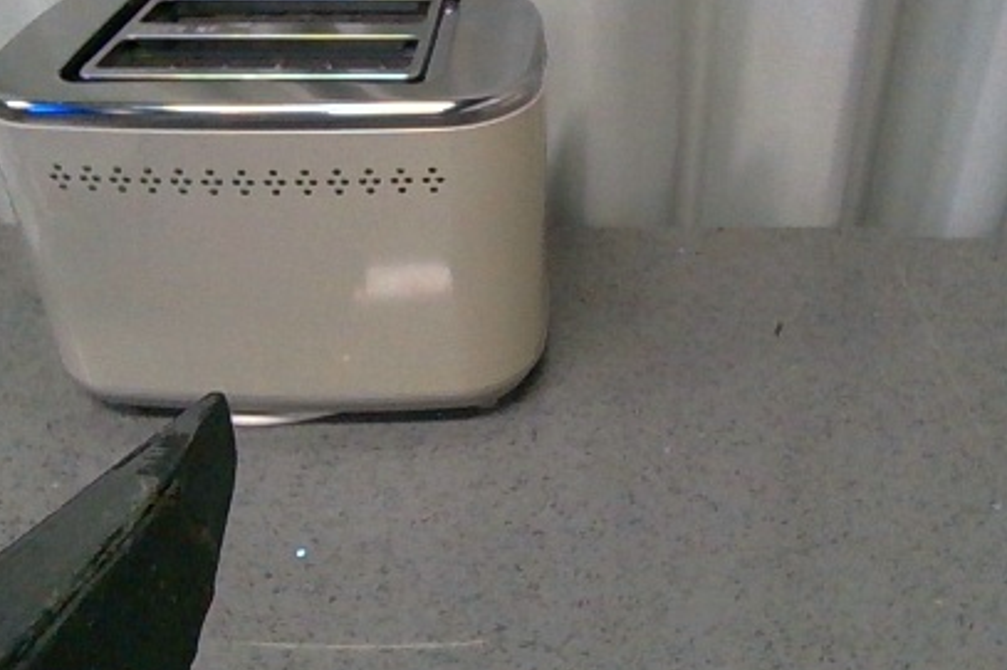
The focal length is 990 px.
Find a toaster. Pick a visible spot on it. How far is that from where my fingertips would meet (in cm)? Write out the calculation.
Where the fingertips would meet: at (616, 421), depth: about 10.0 cm
Toaster: at (275, 181), depth: about 41.4 cm
Ahead = object depth - fingertip depth = 41.4 - 10.0 = 31.4 cm
Right of the fingertips: about -11.8 cm
Down from the fingertips: about -3.0 cm
Distance = sqrt(ahead^2 + right^2 + down^2) = sqrt(31.4^2 + (-11.8)^2 + (-3.0)^2) = 33.7 cm
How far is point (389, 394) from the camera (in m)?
0.480
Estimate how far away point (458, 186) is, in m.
0.420
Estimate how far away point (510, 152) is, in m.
0.426
